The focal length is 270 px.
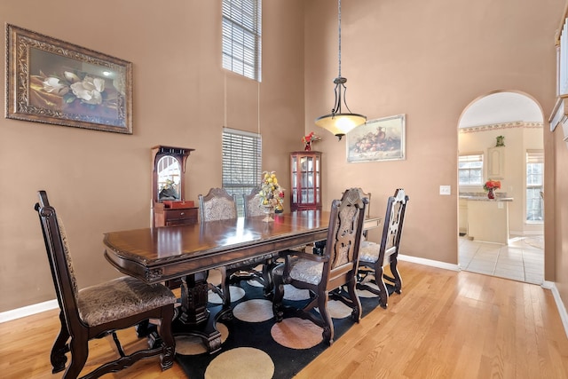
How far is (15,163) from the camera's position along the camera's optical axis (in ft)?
8.13

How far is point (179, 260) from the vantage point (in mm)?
1440

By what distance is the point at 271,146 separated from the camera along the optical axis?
4.98 meters

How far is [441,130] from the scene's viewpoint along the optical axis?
3922mm

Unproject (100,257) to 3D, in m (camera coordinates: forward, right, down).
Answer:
(3.00, -2.07, 0.77)

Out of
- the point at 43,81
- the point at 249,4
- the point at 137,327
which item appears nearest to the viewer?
the point at 137,327

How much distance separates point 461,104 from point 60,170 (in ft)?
16.4

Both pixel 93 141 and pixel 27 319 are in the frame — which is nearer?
pixel 27 319

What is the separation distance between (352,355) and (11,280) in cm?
309

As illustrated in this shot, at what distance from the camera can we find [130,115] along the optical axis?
10.3 feet

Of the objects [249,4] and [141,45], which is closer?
[141,45]

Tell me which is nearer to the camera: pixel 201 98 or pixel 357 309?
pixel 357 309

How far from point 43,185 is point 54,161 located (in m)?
0.25

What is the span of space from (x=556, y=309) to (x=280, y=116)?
451cm

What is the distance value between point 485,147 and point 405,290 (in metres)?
6.07

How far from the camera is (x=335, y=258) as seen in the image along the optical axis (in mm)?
2037

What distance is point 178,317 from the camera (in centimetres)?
210

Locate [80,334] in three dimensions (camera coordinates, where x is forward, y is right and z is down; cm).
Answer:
(137, -105, 74)

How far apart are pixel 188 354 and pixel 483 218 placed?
6.12 meters

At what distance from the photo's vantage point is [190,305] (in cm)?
203

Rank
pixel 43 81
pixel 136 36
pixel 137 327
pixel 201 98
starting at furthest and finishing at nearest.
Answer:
pixel 201 98 > pixel 136 36 > pixel 43 81 > pixel 137 327

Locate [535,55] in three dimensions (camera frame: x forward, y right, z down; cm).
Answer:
(324, 307, -163)

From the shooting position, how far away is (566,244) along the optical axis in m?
2.34
